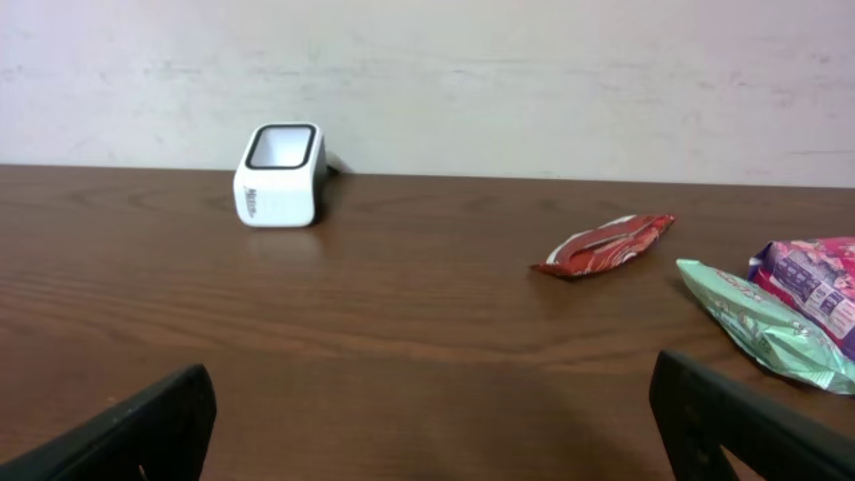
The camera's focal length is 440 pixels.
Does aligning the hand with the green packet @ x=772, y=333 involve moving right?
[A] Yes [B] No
[A] Yes
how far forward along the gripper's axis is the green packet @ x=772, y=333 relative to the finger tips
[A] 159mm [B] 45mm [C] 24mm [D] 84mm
[A] 159mm
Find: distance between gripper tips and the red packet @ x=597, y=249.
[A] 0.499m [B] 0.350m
[B] 0.350m
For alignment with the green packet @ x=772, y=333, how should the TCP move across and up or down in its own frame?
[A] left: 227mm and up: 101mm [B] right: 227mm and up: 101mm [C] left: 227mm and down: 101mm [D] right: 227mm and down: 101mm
[D] right: 227mm and down: 101mm
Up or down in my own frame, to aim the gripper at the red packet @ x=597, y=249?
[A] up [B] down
[B] down
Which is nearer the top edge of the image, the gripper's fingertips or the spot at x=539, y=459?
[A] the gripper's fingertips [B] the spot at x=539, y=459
[A] the gripper's fingertips
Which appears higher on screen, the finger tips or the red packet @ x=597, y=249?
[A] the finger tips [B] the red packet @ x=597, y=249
[B] the red packet @ x=597, y=249
